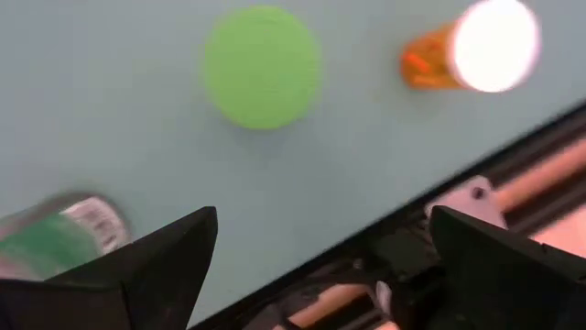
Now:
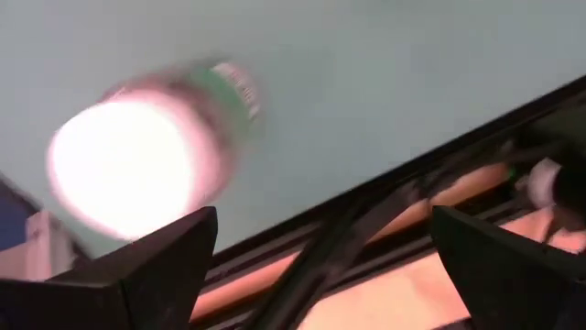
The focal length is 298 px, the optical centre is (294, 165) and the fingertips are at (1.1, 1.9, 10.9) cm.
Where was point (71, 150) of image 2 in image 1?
out of view
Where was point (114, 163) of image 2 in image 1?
out of view
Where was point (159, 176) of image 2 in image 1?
out of view
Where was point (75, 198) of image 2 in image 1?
out of view
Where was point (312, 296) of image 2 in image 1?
out of view
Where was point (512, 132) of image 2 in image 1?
[361, 249]
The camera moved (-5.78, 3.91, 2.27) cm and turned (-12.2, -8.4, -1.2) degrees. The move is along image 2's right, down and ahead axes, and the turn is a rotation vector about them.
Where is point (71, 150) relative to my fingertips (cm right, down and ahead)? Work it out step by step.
Same point in image 1: out of view, so can't triangulate
Estimated depth ≈ 10.1 cm
Right of the camera = (x - centre x) · depth / focal length = (71 - 294) · 10.1 / 298 = -7.6 cm
Down from the camera = (y - centre y) · depth / focal length = (150 - 165) · 10.1 / 298 = -0.5 cm
From the fingertips = (right, down, depth) - fingertips = (-7.6, -0.5, 10.1) - (1.1, 1.9, 10.9) = (-8.7, -2.4, -0.8) cm
Between the fingers? no
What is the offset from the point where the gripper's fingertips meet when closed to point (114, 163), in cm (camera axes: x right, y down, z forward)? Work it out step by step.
Same point in image 1: out of view, so can't triangulate
Estimated depth ≈ 10.2 cm
Right of the camera = (x - centre x) · depth / focal length = (114 - 294) · 10.2 / 298 = -6.2 cm
Down from the camera = (y - centre y) · depth / focal length = (163 - 165) · 10.2 / 298 = -0.1 cm
From the fingertips = (right, down, depth) - fingertips = (-6.2, -0.1, 10.2) - (1.1, 1.9, 10.9) = (-7.3, -2.0, -0.7) cm
Between the fingers? no
